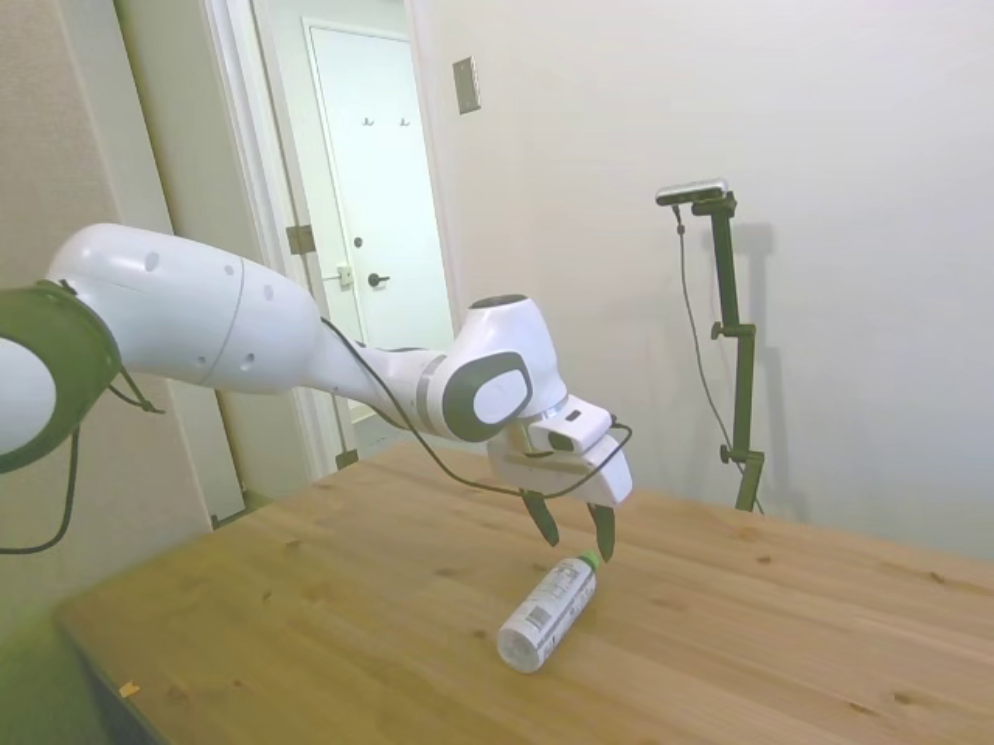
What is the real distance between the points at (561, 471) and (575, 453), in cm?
5.2
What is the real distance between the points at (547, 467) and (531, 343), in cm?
16.3
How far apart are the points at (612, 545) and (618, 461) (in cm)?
13.7
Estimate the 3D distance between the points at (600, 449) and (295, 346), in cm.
34.3
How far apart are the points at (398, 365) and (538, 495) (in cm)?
25.6
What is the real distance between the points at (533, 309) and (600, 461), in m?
0.18
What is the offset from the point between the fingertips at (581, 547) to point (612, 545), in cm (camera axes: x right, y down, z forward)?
3.3, -1.2, -3.7
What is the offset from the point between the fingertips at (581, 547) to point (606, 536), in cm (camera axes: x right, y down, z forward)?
2.2, -2.8, -5.3
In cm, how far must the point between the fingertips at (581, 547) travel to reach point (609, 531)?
6.5
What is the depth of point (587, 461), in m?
0.66
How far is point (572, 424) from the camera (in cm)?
66.9
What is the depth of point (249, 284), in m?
0.46
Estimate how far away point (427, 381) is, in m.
0.62
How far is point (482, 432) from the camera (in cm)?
61.2
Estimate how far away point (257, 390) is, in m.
0.49
